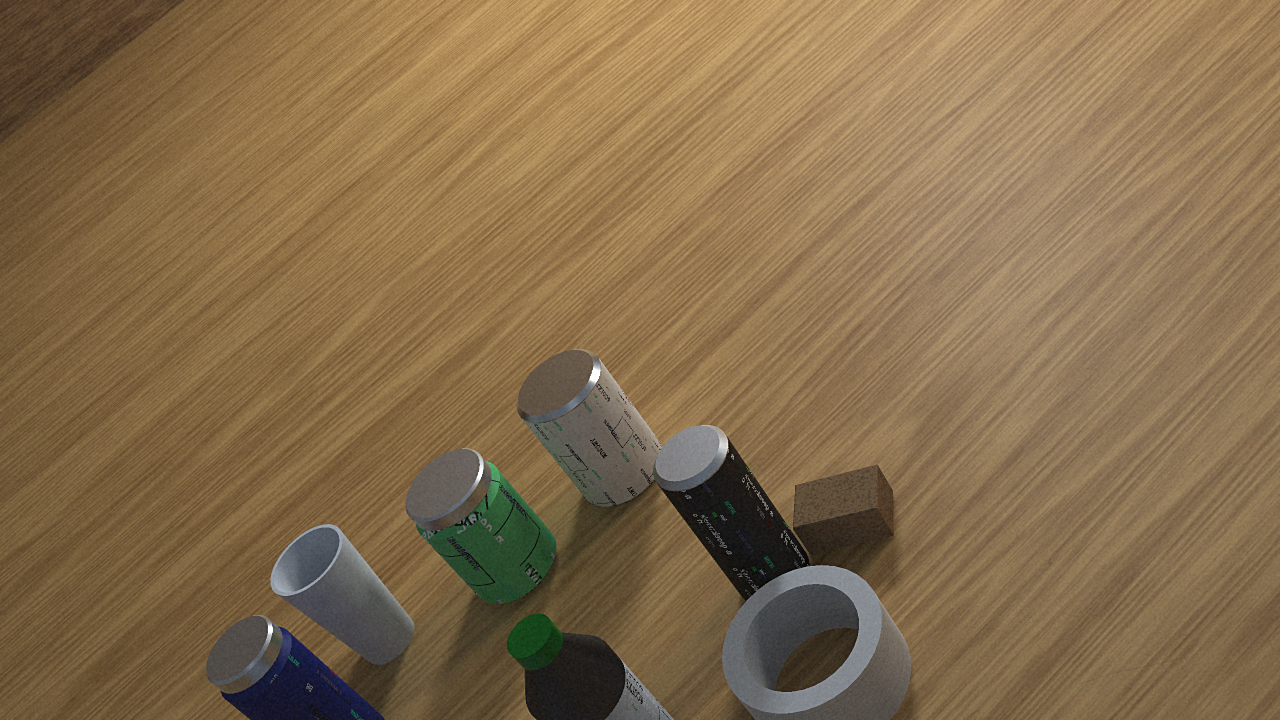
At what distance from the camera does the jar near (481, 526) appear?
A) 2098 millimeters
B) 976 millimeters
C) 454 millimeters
B
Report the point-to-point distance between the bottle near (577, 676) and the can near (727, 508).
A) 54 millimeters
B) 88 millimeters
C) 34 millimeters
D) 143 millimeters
D
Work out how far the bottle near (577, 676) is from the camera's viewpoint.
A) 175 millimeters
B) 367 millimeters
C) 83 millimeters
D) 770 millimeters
D
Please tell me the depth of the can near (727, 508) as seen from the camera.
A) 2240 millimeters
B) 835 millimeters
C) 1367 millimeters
B
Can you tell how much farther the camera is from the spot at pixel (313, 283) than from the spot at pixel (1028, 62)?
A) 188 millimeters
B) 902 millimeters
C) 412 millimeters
C
